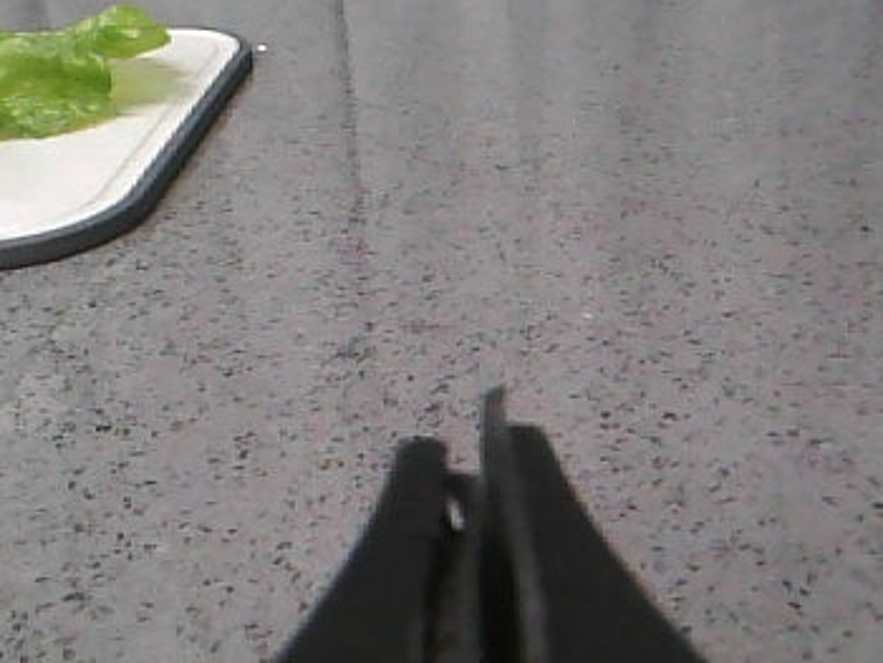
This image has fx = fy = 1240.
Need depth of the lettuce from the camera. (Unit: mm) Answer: 482
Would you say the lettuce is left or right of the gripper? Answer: left
